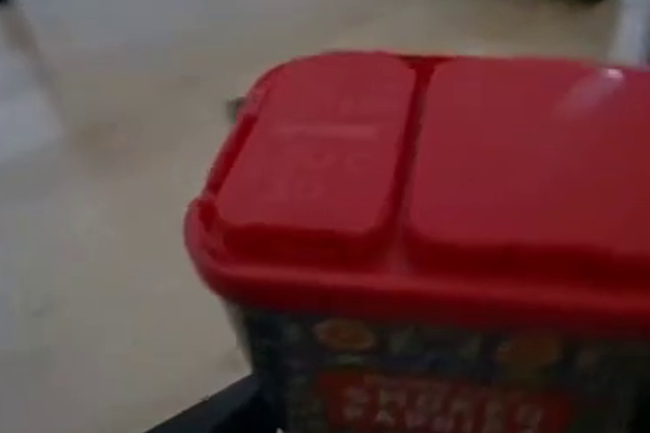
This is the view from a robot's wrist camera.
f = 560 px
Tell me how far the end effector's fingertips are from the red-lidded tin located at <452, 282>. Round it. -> About 2 inches.
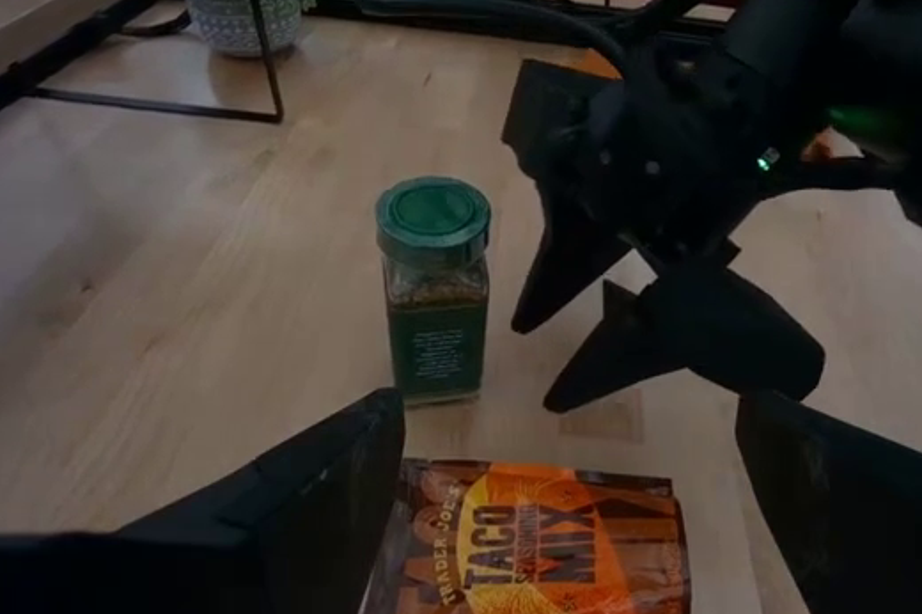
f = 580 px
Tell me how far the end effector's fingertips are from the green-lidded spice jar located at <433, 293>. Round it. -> About 5 inches.
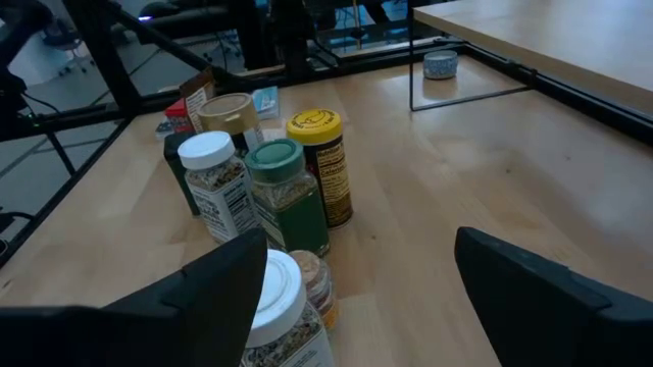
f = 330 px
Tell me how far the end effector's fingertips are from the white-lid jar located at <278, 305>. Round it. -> About 2 inches.
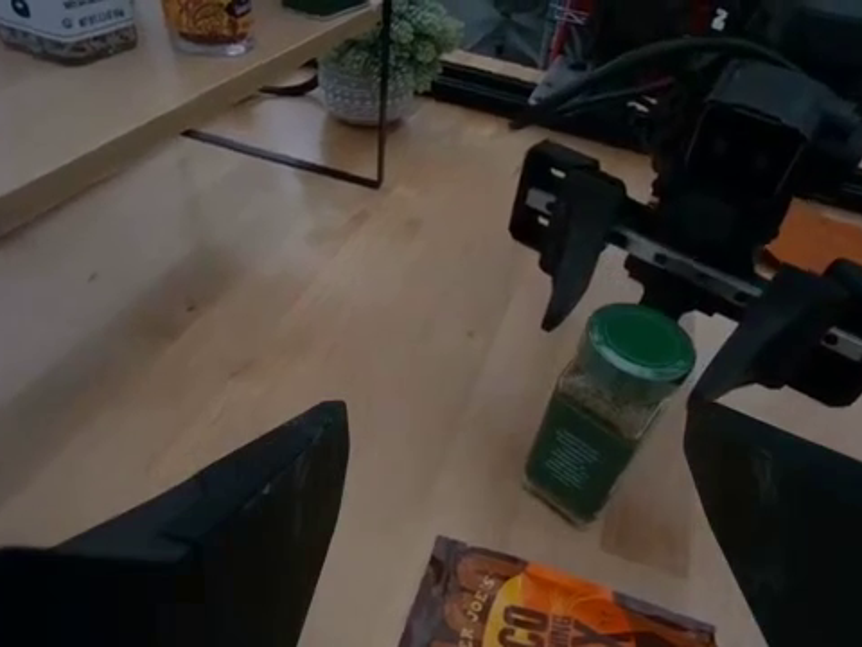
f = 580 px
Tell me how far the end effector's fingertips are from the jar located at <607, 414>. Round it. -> About 5 inches.
